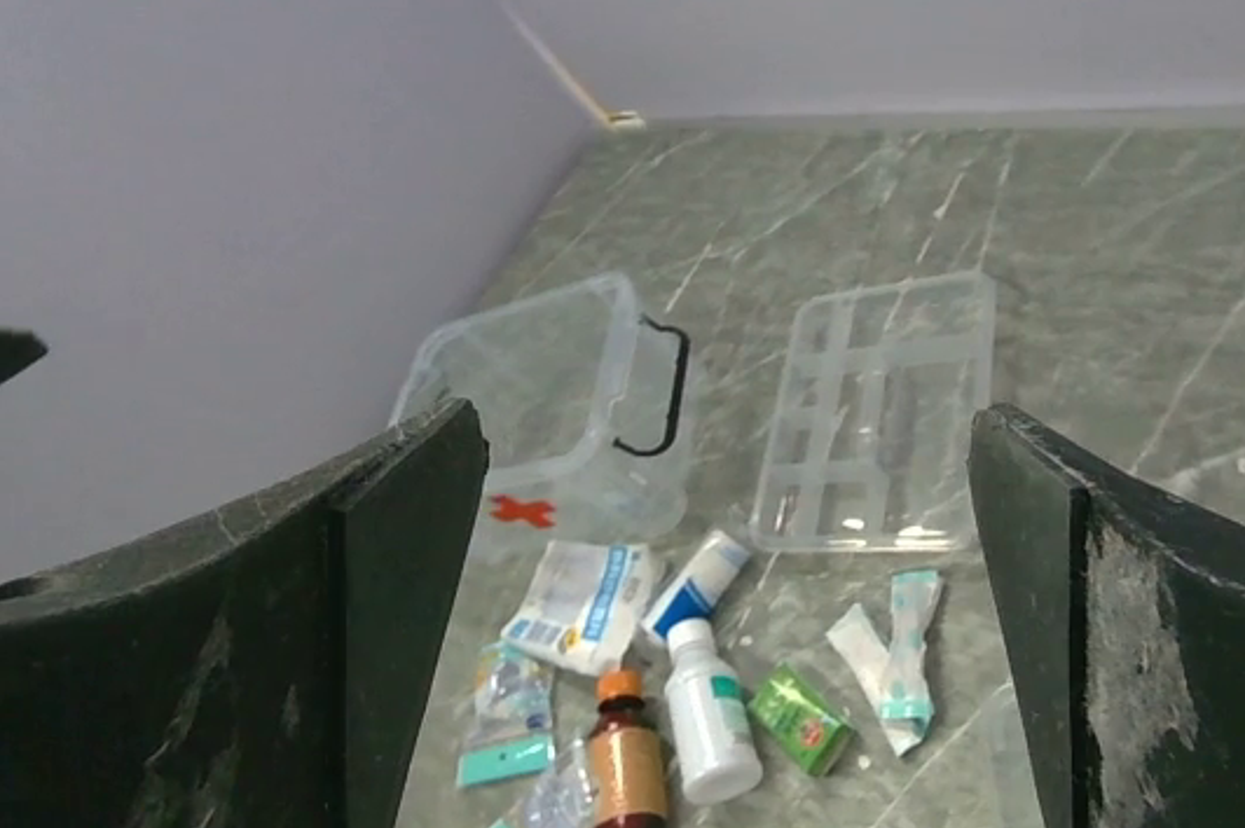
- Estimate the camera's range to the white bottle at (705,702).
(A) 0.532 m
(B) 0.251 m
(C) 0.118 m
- A
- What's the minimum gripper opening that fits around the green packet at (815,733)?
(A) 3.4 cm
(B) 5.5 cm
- A
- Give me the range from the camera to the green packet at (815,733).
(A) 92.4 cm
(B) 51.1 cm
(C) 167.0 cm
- B
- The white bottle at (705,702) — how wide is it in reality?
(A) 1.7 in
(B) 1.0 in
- A
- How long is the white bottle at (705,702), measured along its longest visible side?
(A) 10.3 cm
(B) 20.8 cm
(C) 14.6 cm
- A
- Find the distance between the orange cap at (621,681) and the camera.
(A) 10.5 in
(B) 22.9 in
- B
